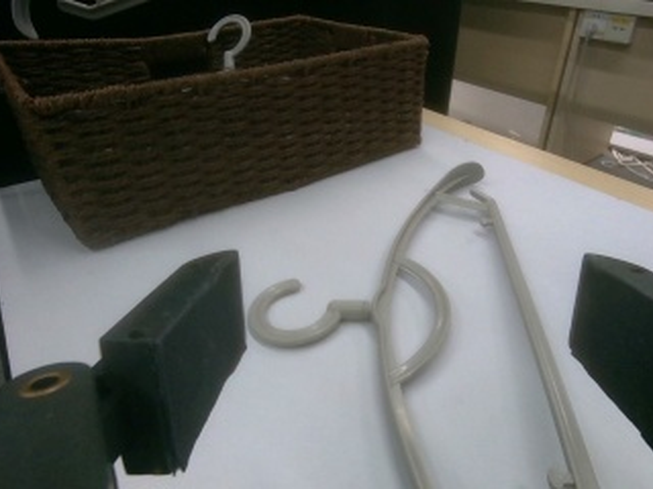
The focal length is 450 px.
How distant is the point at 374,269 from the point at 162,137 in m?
0.200

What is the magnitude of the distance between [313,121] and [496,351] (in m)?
0.278

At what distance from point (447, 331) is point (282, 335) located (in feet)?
0.346

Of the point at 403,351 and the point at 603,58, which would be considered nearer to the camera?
the point at 403,351

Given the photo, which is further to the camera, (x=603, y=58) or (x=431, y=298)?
(x=603, y=58)

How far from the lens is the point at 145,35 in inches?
25.60

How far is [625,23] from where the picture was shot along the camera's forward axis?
1.358 metres

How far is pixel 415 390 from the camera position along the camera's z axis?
0.250m

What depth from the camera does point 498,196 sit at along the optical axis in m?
0.427

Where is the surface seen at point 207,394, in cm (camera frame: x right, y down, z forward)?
(-2.1, 2.7, 8.1)

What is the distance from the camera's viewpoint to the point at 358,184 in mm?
461

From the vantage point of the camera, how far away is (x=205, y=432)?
23.8 cm

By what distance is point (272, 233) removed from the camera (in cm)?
39.3

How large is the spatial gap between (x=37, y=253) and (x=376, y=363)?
293 millimetres

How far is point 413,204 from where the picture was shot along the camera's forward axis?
1.388 ft

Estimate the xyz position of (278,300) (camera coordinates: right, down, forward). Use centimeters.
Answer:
(-3.3, 4.0, 32.0)

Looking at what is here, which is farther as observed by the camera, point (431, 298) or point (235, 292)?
point (431, 298)

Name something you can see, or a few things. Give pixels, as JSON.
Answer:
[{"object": "flat hanger", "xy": [415, 294]}]
